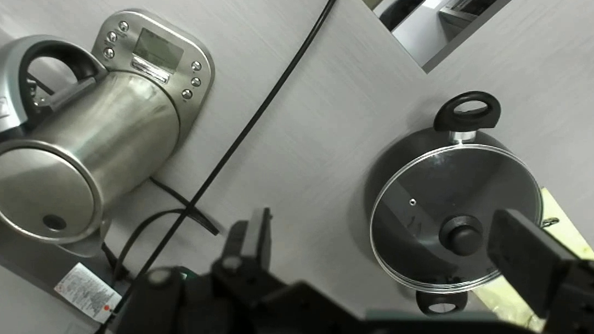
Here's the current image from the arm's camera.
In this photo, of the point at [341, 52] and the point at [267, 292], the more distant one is the point at [341, 52].
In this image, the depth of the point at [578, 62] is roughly 0.602 metres.
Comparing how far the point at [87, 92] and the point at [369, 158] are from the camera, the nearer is the point at [87, 92].
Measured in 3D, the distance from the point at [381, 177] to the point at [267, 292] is 0.526 metres.
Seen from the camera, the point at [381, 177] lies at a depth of 0.609 metres.
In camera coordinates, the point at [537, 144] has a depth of 0.661 metres.
